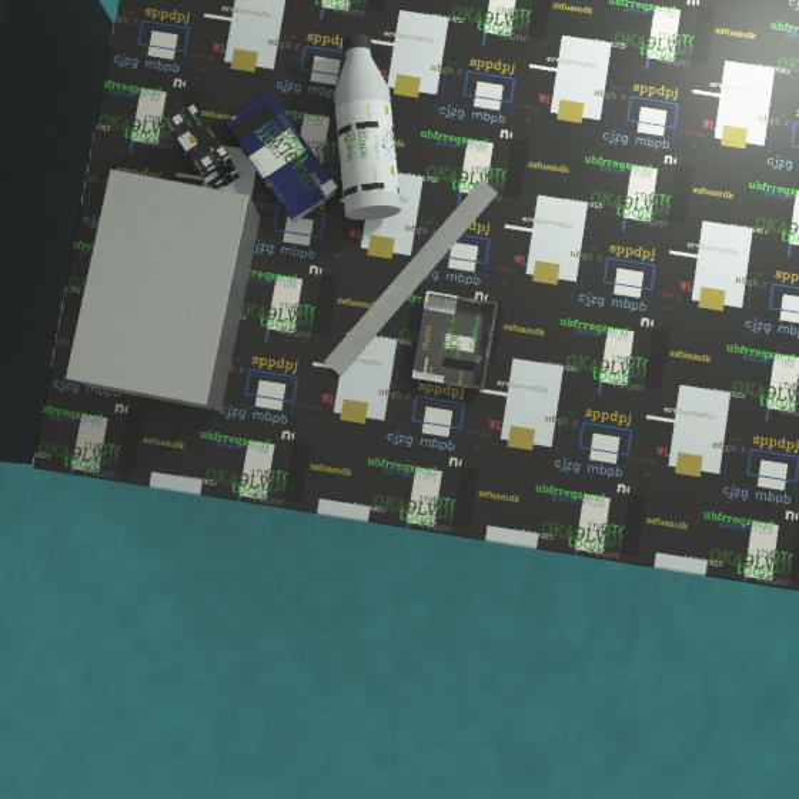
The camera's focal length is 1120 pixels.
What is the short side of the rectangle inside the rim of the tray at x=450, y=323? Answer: Approx. 2.7 inches.
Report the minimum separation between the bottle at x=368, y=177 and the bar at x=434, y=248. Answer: Approx. 1.7 inches.
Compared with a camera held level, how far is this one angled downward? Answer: Approx. 85°.
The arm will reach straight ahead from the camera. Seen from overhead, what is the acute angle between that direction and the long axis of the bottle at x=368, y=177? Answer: Approx. 7°.
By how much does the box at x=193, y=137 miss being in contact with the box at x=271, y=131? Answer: Approx. 0.7 inches.
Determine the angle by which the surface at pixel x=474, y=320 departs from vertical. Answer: Approx. 90°.
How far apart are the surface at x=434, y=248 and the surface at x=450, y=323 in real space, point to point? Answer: Approx. 3.1 inches.
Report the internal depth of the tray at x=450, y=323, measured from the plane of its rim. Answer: Approx. 0.4 inches.
